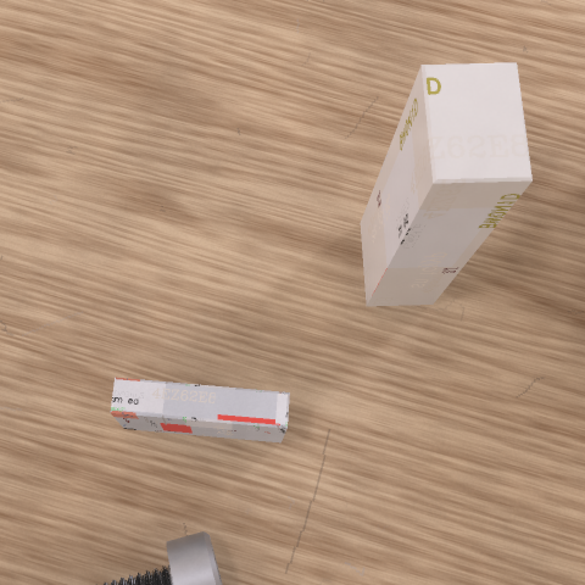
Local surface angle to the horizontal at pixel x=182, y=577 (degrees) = 9 deg
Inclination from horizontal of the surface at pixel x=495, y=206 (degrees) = 90 deg
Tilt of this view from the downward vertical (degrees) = 17 deg
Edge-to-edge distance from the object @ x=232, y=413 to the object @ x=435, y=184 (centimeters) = 5 centimetres
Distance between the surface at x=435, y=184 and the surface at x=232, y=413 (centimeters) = 11 centimetres
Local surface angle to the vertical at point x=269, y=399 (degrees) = 88 deg
